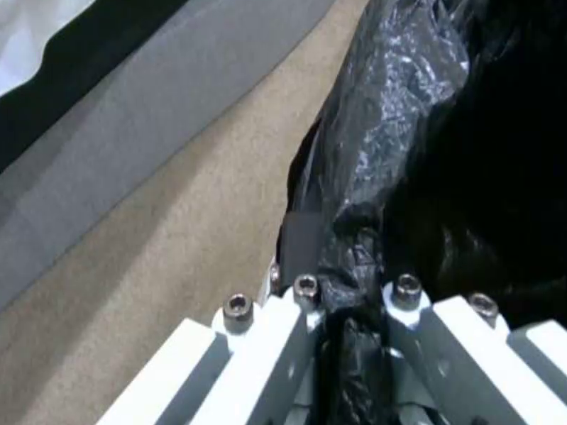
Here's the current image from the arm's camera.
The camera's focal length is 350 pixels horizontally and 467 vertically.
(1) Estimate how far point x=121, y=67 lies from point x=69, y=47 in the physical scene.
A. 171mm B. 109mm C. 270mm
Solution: B.
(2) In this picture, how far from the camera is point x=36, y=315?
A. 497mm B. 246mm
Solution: A.
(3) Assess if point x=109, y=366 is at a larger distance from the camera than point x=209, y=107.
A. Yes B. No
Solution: B.
